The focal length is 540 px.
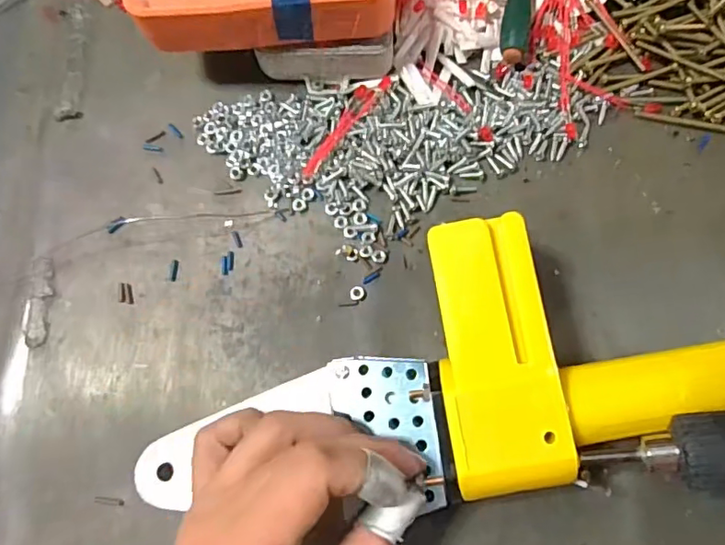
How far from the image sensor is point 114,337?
278mm

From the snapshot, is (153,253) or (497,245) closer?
(497,245)

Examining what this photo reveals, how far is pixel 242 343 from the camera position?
0.275m

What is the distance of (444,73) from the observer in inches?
11.85

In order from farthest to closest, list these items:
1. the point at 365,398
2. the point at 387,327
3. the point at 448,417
the point at 387,327 → the point at 365,398 → the point at 448,417

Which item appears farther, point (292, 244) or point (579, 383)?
point (292, 244)

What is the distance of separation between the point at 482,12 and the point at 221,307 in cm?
22.1

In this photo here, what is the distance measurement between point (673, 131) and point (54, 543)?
14.77 inches

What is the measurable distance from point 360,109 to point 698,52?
196 millimetres

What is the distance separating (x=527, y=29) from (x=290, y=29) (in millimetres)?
134

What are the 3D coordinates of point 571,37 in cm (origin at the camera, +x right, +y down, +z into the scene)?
(12.4, -13.9, 30.0)

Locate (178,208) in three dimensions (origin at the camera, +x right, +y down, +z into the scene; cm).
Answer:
(-9.7, -3.5, 29.6)

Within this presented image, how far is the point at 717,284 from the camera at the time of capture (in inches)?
10.61

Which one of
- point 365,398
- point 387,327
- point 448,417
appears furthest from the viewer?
point 387,327

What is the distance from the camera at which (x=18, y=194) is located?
0.303 m

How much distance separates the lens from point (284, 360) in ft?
0.892

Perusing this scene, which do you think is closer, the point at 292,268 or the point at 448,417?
the point at 448,417

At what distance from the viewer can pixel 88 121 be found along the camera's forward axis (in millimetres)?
311

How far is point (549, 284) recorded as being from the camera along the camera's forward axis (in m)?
0.271

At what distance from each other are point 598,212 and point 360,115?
0.142m

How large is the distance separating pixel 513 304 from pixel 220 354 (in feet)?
0.476

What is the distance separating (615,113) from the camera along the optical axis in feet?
0.967

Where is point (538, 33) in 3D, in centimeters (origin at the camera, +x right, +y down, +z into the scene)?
(10.5, -14.1, 30.2)
